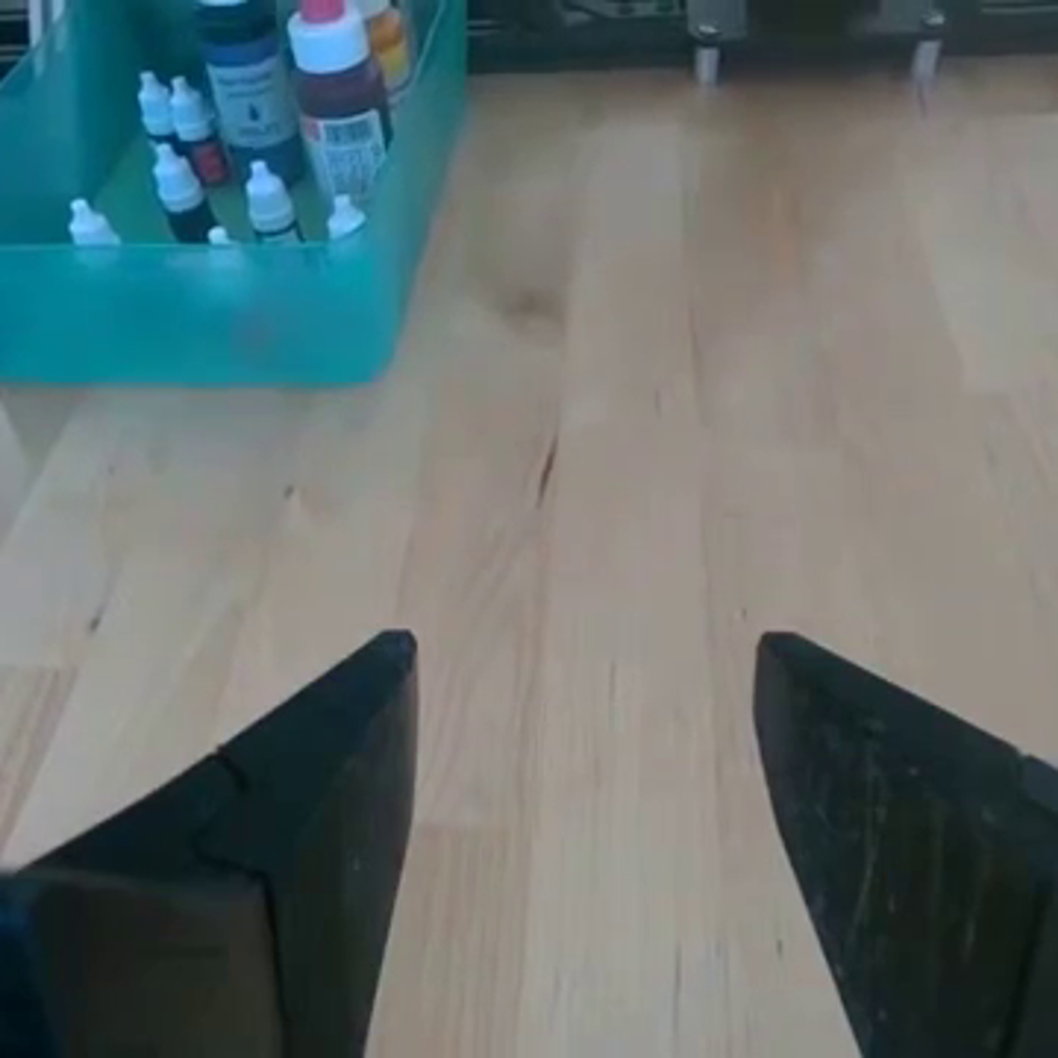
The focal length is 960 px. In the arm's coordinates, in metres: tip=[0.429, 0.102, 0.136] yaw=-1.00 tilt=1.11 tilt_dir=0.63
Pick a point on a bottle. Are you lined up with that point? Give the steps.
Bottle: pixel (339, 74)
Spot straight below the gripper: (618, 1037)
Gap right in the picture ≈ -0.078 m
Gap up in the picture ≈ 0.293 m
Picture right, in the arm's axes = (cos(yaw), sin(yaw)) = (cos(-1.00), sin(-1.00)) = (0.540, -0.841)
Picture up, in the arm's axes = (-sin(yaw), cos(yaw)) = (0.841, 0.540)
Move = gap right * picture right + gap up * picture up = -0.078 * (0.540, -0.841) + 0.293 * (0.841, 0.540) = (0.204, 0.224) m
Target = tip + move = (0.429, 0.102) + (0.204, 0.224) = (0.633, 0.326) m
Length of the move = sqrt(0.204^2 + 0.224^2) = 0.303 m
Lined up (within 0.02 m)? 0.303 >= 0.02, so no
